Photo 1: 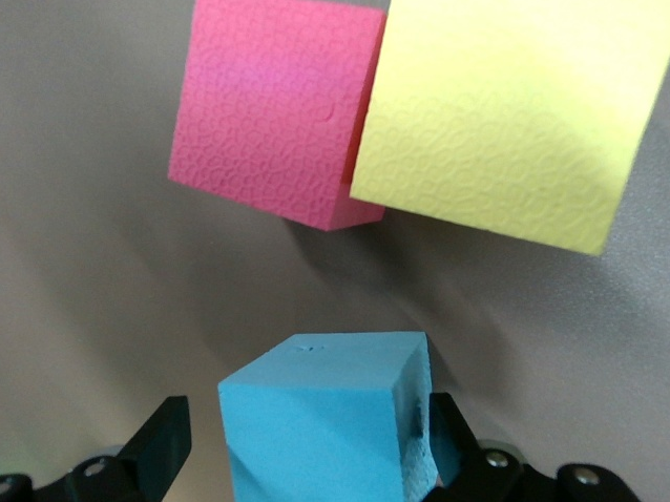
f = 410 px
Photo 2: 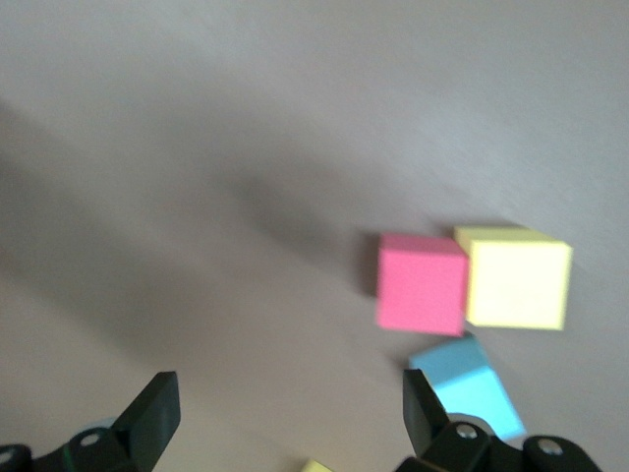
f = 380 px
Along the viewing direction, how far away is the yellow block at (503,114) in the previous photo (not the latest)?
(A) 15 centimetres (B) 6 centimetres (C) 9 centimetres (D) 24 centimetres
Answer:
C
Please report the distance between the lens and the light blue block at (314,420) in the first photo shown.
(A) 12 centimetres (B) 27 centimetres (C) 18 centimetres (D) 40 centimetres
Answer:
A
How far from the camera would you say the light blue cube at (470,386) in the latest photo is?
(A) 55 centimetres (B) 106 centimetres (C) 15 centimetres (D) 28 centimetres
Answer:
D
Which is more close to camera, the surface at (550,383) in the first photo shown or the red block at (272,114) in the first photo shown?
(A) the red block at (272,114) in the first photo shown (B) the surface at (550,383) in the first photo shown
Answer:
A
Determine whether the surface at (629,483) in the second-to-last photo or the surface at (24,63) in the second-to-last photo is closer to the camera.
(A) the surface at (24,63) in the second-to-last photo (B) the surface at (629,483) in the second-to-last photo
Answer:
B
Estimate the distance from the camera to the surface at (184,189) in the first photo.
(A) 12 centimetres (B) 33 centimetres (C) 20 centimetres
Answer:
C
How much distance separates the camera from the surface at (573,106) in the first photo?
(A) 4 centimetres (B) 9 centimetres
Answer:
B
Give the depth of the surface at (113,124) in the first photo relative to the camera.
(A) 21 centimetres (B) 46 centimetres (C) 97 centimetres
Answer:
A
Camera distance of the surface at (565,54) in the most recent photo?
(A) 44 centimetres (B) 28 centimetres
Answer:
B
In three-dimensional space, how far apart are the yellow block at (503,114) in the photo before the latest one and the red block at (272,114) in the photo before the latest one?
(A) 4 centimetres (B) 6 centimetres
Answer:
B
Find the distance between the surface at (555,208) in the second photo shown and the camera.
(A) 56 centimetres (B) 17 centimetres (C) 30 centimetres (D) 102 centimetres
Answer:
C
